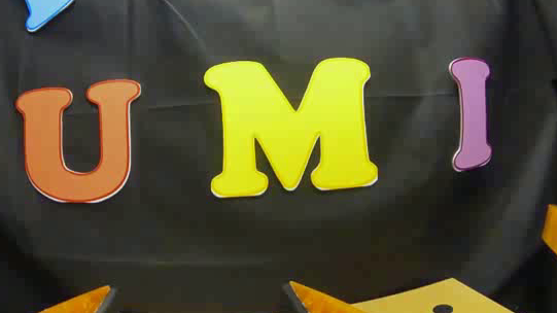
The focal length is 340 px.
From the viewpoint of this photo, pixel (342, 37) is 68 centimetres away.
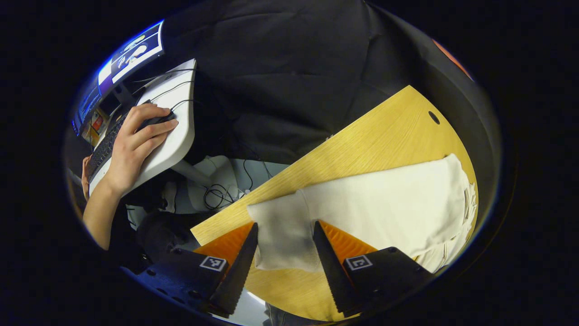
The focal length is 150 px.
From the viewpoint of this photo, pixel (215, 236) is 13 centimetres away.
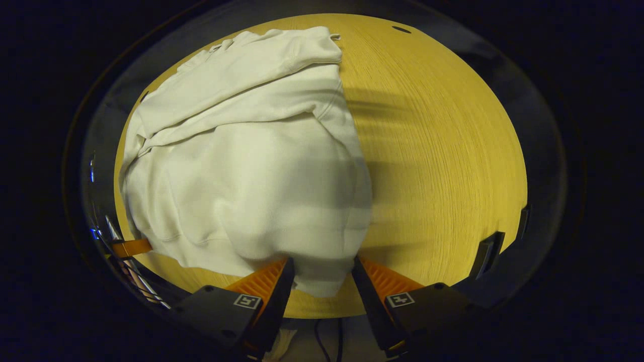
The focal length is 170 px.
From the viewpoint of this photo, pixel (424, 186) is 14 centimetres away.
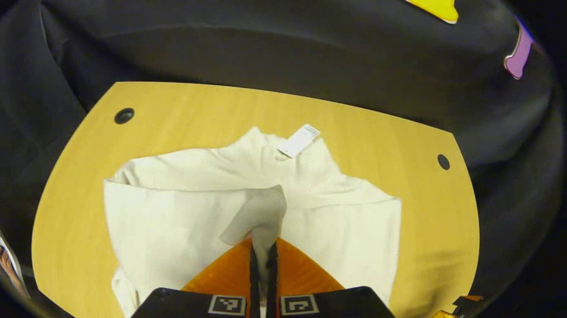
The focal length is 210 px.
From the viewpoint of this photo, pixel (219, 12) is 26 centimetres away.
